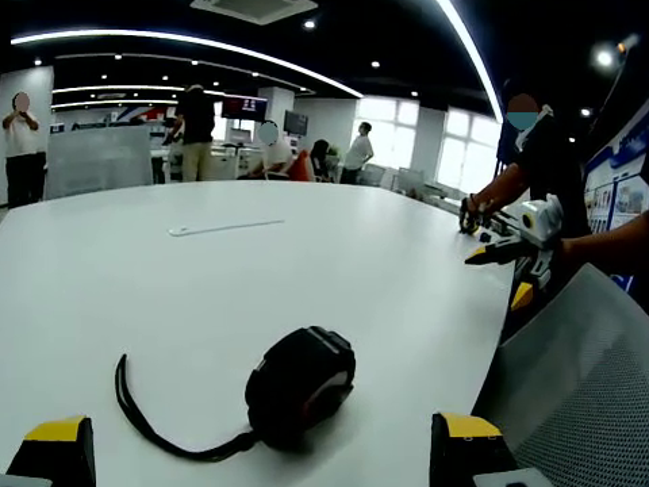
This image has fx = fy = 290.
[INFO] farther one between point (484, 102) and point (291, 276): point (484, 102)
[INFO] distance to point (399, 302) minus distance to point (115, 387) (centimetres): 28
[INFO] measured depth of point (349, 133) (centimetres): 657
